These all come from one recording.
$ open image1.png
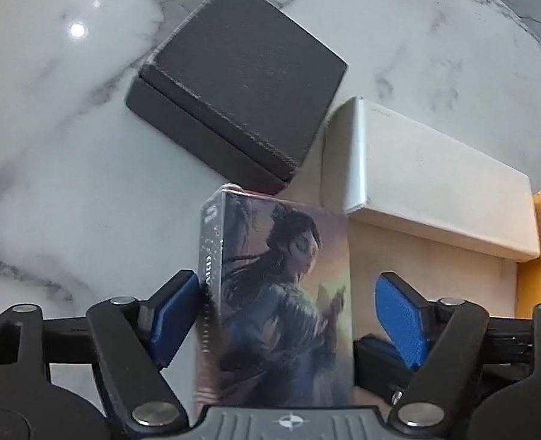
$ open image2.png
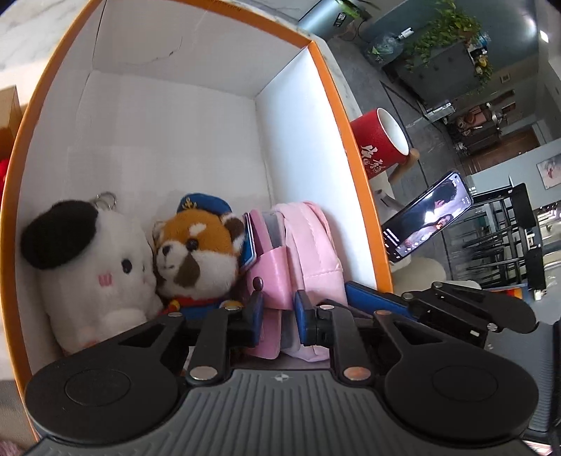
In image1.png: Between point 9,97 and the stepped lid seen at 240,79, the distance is 94 millimetres.
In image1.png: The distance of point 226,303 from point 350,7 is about 229 millimetres.
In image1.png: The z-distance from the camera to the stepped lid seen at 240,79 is 167 millimetres.
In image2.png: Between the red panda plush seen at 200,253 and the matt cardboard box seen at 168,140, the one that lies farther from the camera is the matt cardboard box.
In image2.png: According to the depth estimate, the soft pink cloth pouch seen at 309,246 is 170 millimetres from the camera.
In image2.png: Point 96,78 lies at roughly 178 millimetres from the camera.
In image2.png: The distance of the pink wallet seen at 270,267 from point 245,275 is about 25 millimetres.
